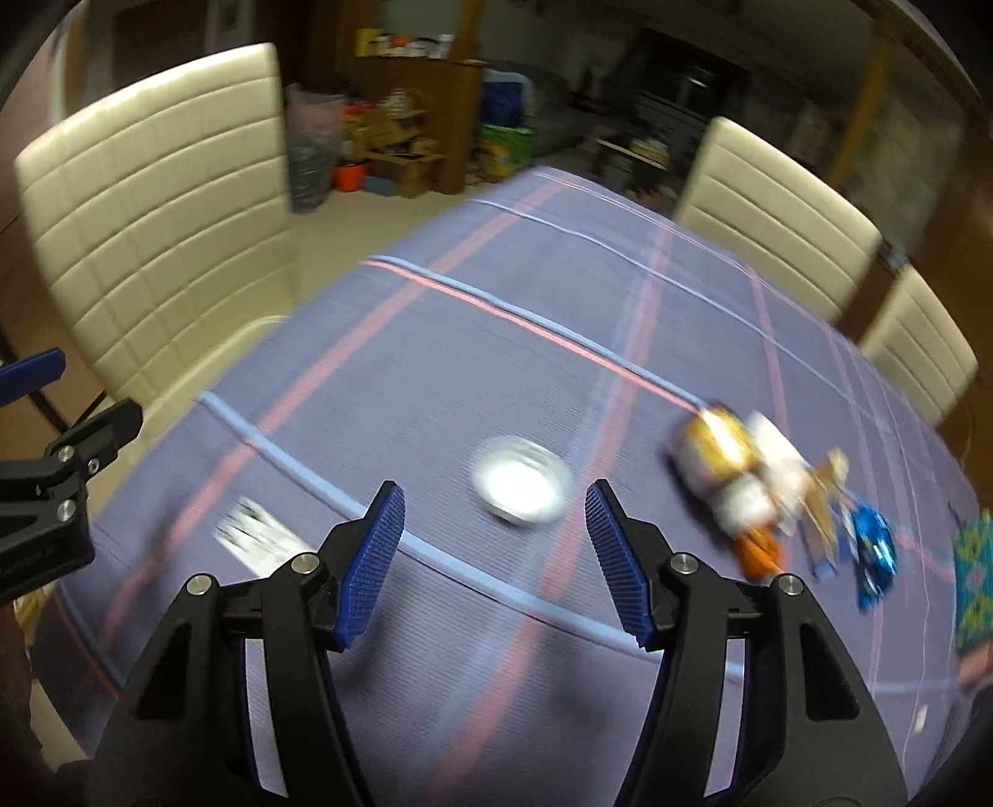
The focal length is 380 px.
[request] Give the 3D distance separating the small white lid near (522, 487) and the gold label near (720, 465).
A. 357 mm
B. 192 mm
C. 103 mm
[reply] C.
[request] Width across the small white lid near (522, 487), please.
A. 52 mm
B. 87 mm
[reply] A.
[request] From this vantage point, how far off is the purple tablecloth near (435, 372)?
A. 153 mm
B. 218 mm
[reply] B.
